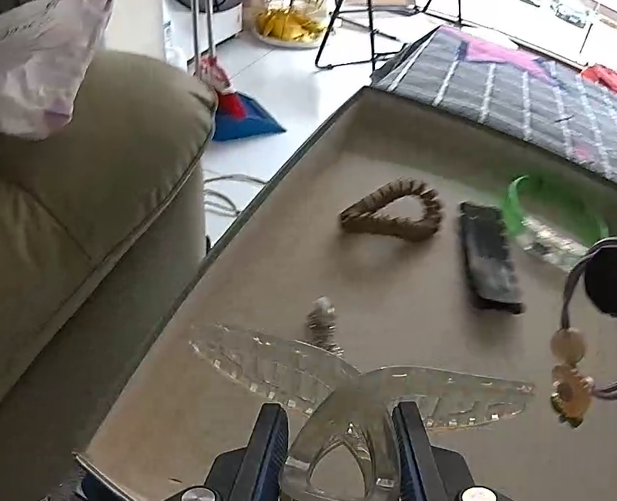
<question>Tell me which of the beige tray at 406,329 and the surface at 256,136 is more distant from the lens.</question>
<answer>The surface at 256,136 is further away.</answer>
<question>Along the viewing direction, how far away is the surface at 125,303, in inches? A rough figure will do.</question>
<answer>About 18 in.</answer>
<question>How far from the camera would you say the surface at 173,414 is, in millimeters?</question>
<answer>156 mm.</answer>
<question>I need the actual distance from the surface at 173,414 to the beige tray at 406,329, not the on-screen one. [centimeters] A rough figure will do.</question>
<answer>Approximately 11 cm.</answer>
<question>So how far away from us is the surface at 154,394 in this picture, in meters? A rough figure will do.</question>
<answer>0.15 m.</answer>
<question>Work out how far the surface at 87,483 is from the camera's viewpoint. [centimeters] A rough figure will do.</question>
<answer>Close to 14 cm.</answer>
